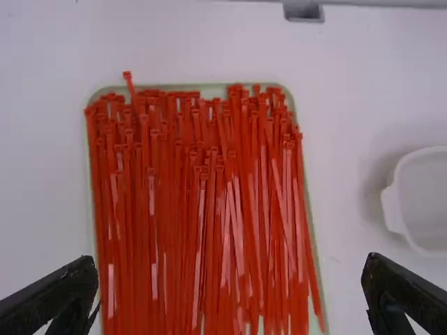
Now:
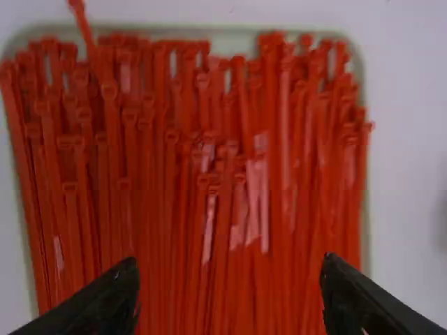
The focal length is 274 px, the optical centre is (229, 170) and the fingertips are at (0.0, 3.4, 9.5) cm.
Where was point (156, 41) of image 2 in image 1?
[169, 92]
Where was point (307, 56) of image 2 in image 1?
[258, 97]
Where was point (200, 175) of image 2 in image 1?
[195, 166]
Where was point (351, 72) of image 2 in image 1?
[287, 104]
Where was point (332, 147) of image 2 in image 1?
[278, 149]
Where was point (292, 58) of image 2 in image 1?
[248, 98]
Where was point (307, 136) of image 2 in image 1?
[261, 143]
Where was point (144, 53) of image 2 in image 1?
[162, 99]
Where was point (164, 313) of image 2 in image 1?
[174, 251]
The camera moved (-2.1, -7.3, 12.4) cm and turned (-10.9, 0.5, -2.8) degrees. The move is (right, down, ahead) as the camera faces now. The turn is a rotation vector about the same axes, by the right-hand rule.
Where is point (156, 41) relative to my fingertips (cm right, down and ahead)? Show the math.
In image 1: (169, 92)
Lens distortion: small
Without the rotation = (169, 92) rotated by (10.9, -0.5, 2.8) degrees = (167, 28)
Disparity in y = 28 - 41 = -13 px
Pixels from centre = 28 - 170 = -142 px
Depth = (focal length * move down - pixels from centre * move ahead) / disparity = (274 * (-7.3) - (-142) * 12.4) / (-13) = (-2000.2 - (-1760.8)) / (-13) = -239.4 / (-13) = 18.4 cm
Right of the camera = (x - centre x) * depth / focal length = (156 - 229) * 18.4 / 274 = -4.9 cm
Down from the camera = (y - centre y) * depth / focal length = (41 - 170) * 18.4 / 274 = -8.7 cm
From the fingertips = (right, down, depth) - fingertips = (-4.9, -8.7, 18.4) - (0.0, 3.4, 9.5) = (-4.9, -12.1, 8.9) cm
Between the fingers? no
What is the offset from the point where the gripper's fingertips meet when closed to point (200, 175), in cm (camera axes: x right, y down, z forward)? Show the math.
In image 1: (195, 166)
Lens distortion: small
Without the rotation = (195, 166) rotated by (10.9, -0.5, 2.8) degrees = (193, 111)
Disparity in y = 111 - 175 = -64 px
Pixels from centre = 111 - 170 = -59 px
Depth = (focal length * move down - pixels from centre * move ahead) / disparity = (274 * (-7.3) - (-59) * 12.4) / (-64) = (-2000.2 - (-731.6)) / (-64) = -1268.6 / (-64) = 19.8 cm
Right of the camera = (x - centre x) * depth / focal length = (200 - 229) * 19.8 / 274 = -2.1 cm
Down from the camera = (y - centre y) * depth / focal length = (175 - 170) * 19.8 / 274 = 0.4 cm
From the fingertips = (right, down, depth) - fingertips = (-2.1, 0.4, 19.8) - (0.0, 3.4, 9.5) = (-2.1, -3.0, 10.3) cm
Between the fingers? no
